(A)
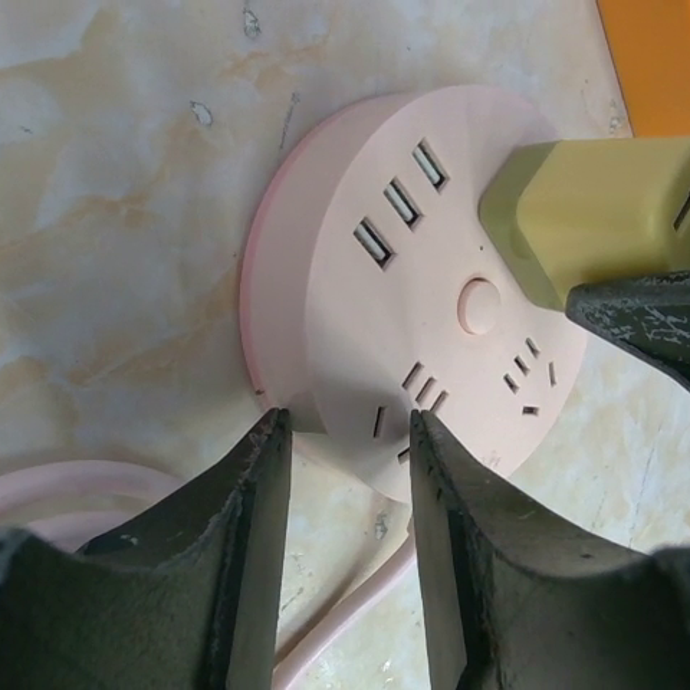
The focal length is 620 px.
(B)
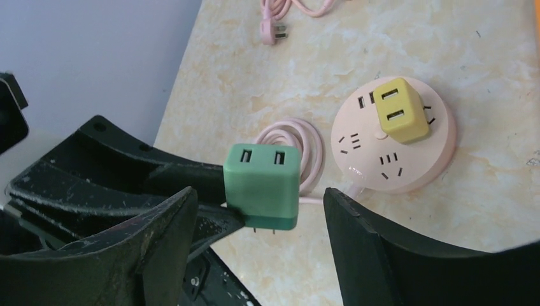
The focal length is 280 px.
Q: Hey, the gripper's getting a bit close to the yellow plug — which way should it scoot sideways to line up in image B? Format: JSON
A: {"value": "right"}
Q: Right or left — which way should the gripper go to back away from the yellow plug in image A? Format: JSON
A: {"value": "left"}
